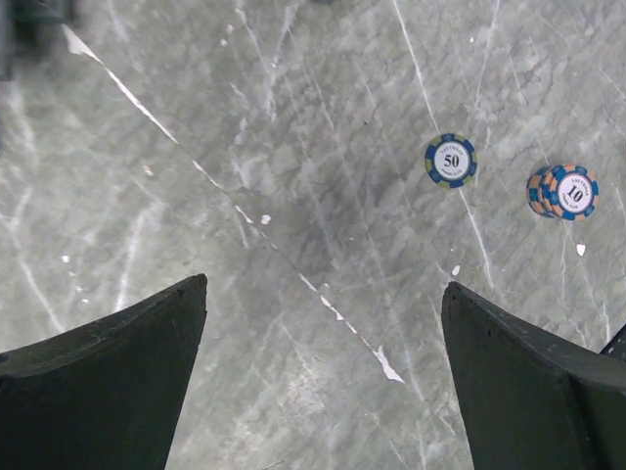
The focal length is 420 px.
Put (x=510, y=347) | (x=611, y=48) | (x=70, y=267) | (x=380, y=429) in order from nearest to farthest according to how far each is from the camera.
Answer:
(x=510, y=347) → (x=70, y=267) → (x=380, y=429) → (x=611, y=48)

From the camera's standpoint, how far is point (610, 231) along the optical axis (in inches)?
12.60

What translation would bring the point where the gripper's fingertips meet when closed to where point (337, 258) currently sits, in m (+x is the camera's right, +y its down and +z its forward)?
(0.014, -0.002, 0.147)

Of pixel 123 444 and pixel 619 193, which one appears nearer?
pixel 123 444

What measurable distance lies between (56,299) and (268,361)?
14.1cm

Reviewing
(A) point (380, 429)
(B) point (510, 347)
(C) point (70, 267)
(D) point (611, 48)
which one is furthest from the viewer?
(D) point (611, 48)

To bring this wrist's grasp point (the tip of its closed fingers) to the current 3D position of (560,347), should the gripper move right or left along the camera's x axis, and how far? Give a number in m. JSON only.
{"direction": "right", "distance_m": 0.048}

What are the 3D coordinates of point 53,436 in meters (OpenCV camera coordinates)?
(-0.043, 0.034, 0.073)

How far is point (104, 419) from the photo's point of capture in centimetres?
8.8

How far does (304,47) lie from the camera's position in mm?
293

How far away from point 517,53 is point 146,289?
31.8cm

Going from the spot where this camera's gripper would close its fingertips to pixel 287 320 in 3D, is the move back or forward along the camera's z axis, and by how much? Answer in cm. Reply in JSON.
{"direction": "forward", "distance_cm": 14.3}

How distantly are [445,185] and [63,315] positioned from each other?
271 millimetres

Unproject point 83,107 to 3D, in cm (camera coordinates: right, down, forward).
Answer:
(-14.6, -8.1, 27.8)

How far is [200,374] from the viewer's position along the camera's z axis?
0.938 ft

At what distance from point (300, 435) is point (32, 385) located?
256mm

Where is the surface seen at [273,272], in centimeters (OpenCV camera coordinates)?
(-2.6, 2.6, 29.1)

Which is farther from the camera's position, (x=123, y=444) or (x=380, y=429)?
(x=380, y=429)

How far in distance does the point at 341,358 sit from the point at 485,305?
0.650ft

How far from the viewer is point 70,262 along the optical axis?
0.277m

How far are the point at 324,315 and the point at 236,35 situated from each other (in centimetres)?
20.0

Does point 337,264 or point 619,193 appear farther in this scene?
point 619,193

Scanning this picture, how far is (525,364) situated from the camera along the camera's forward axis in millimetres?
79

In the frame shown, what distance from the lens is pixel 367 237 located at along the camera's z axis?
298 millimetres

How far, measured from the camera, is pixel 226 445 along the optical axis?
0.288 meters

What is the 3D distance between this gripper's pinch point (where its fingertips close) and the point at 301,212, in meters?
0.148

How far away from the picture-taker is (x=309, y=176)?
294mm
